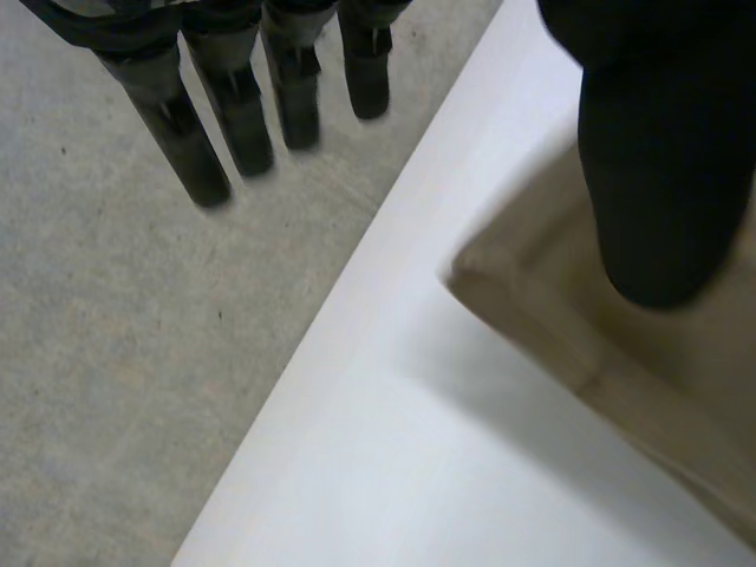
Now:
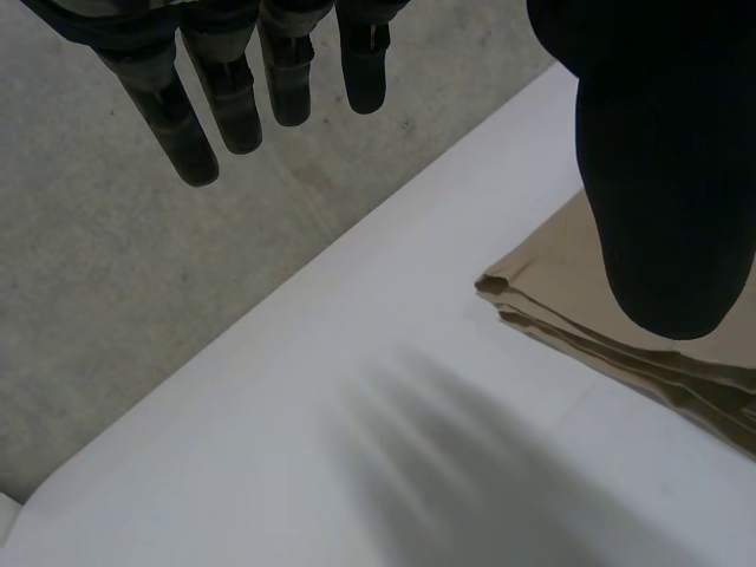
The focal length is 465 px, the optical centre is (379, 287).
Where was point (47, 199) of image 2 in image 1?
[31, 279]
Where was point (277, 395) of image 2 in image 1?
[379, 426]
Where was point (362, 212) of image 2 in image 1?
[397, 163]
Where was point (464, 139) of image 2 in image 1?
[490, 28]
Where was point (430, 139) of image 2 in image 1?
[448, 45]
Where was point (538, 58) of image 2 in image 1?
out of view
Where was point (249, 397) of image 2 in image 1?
[346, 437]
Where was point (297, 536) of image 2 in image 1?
out of view
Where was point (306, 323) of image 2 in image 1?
[381, 319]
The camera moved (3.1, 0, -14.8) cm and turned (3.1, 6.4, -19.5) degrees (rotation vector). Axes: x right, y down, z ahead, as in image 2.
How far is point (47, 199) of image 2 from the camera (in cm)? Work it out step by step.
In image 1: (31, 279)
Lens distortion: small
With the camera's turn undone = (31, 279) rotated by (-3.1, -6.4, 19.5) degrees = (-33, 169)
Shift in x = -33 - 47 = -80 px
Pixels from centre = -33 - 379 = -412 px
Depth = (focal length · move right - pixels from centre · move ahead) / shift = (465 · 3.1 - (-412) · (-14.8)) / (-80) = (1441.5 - 6097.6) / (-80) = -4656.1 / (-80) = 58.2 cm
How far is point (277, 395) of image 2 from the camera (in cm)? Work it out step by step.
In image 1: (379, 426)
Lens distortion: small
With the camera's turn undone = (379, 426) rotated by (-3.1, -6.4, 19.5) degrees = (275, 438)
Shift in y = 438 - 395 = 43 px
Pixels from centre = 438 - 287 = 151 px
Depth = (focal length · move down - pixels from centre · move ahead) / shift = (465 · 0 - 151 · (-14.8)) / 43 = (0 - (-2234.8)) / 43 = 2234.8 / 43 = 52.0 cm
